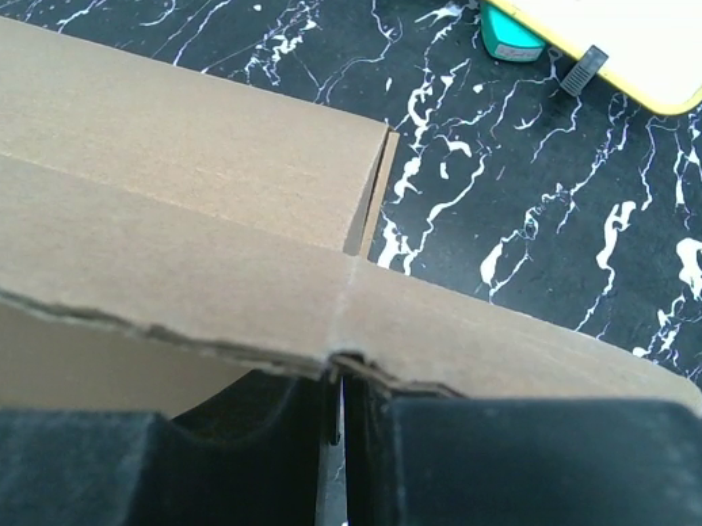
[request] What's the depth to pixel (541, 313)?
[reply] Around 0.299 metres.
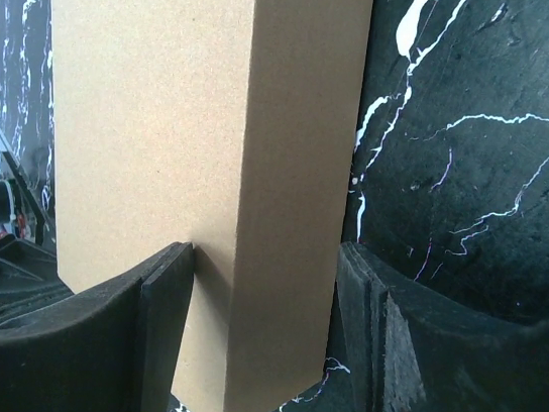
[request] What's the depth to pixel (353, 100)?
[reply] Around 0.156 metres.
